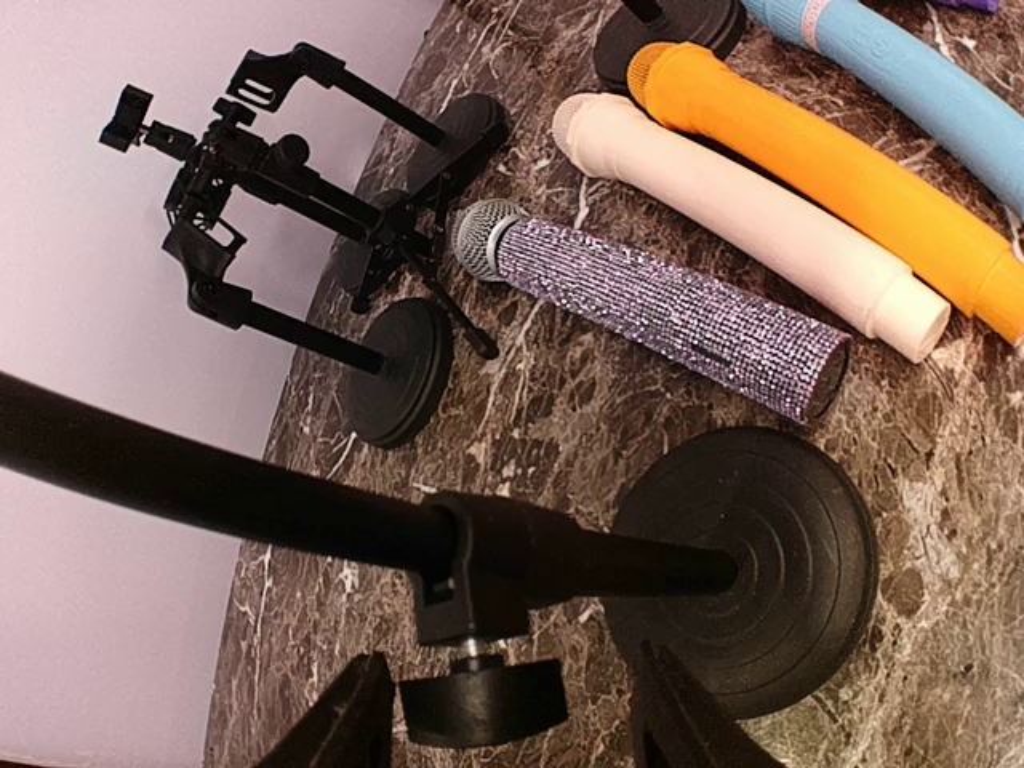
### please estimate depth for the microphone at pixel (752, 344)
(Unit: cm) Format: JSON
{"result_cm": 17.8}

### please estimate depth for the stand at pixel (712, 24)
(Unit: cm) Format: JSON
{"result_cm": 25.6}

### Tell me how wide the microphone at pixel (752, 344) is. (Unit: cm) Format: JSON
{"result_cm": 3.5}

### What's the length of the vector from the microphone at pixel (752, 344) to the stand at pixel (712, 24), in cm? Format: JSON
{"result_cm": 21.5}

